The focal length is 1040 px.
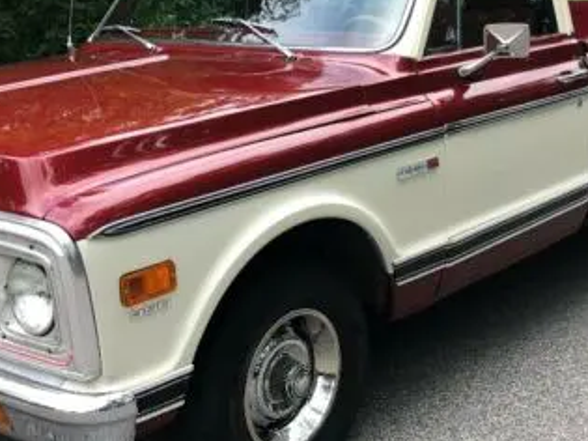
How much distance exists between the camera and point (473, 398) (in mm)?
4156

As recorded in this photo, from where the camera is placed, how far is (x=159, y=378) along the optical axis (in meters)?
2.85

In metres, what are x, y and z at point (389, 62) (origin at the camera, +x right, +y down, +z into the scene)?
(0.35, -0.57, 3.75)

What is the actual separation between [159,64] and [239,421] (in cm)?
157

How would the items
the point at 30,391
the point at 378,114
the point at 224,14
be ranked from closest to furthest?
the point at 30,391 < the point at 378,114 < the point at 224,14

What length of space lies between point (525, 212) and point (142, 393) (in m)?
2.10

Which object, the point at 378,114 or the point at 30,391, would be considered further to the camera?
the point at 378,114

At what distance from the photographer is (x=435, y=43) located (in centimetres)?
393

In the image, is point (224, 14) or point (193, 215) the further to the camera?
point (224, 14)

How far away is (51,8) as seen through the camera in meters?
6.42

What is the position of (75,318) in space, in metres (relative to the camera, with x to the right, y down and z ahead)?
(-0.56, 0.25, 2.65)

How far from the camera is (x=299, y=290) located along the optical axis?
10.8ft

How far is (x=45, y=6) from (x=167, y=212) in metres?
3.98

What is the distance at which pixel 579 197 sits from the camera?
4689 mm

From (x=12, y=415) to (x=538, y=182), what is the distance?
8.15 feet

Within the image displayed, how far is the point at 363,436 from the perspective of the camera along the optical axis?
3.88 meters

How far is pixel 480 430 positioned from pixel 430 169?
99 centimetres

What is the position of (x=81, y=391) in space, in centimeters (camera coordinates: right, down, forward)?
(-56, 45, 274)

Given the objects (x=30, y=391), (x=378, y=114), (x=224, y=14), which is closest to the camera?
(x=30, y=391)

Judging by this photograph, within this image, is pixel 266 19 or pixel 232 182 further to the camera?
pixel 266 19

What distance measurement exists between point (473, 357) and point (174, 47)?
1.86m

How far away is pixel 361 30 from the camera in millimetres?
3902

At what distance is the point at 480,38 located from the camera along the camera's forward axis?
421cm
